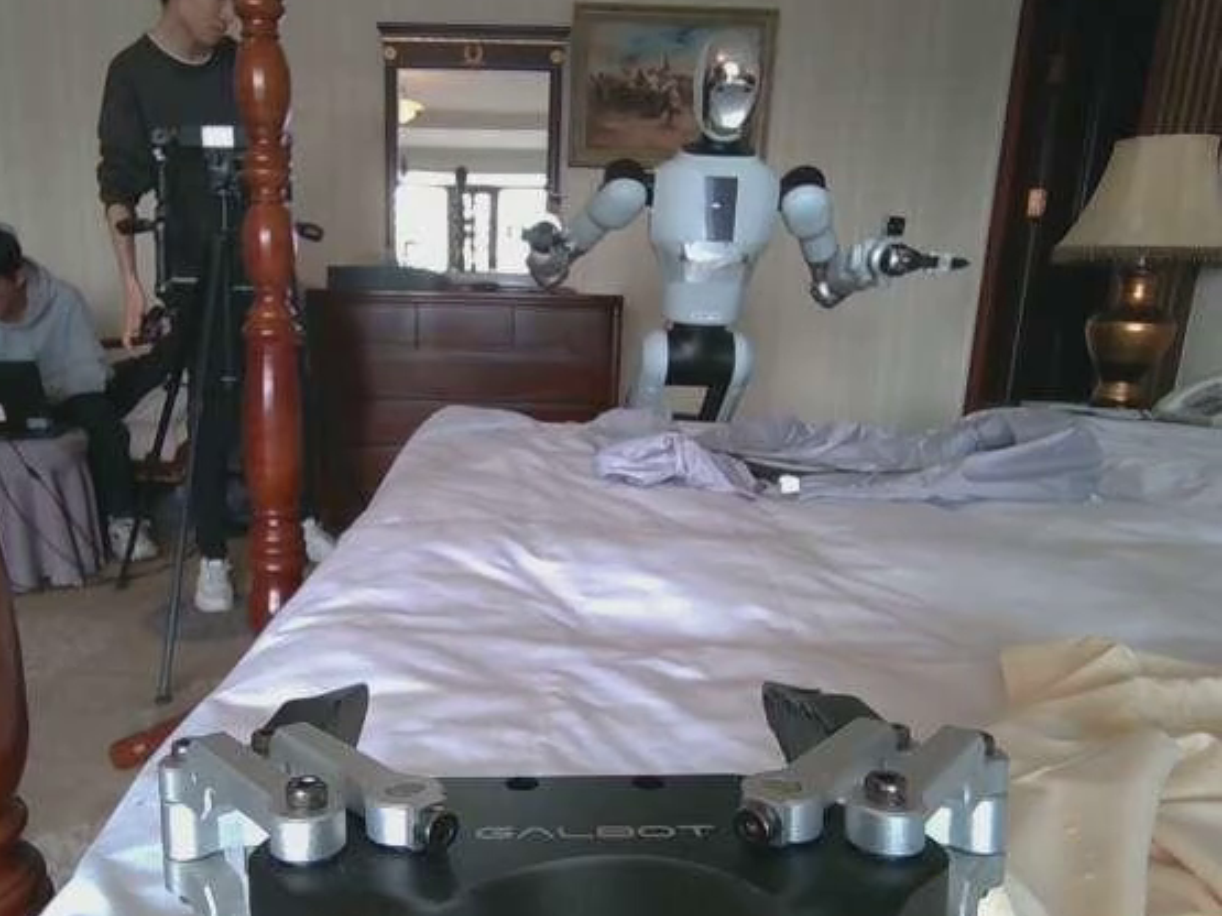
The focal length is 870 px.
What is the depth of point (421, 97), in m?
3.454
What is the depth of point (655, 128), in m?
3.518
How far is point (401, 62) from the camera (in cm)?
342.2
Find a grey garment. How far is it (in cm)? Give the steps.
Position in the image: (998, 456)
Edges: (597, 459), (1102, 456)
Span in pixels = sqrt((1102 - 597)^2 + (459 - 456)^2) = 505 px
Actual span ≈ 70.5 cm
Depth = focal length * actual span / span in pixels = 870 * 70.5 / 505 = 121.5 cm
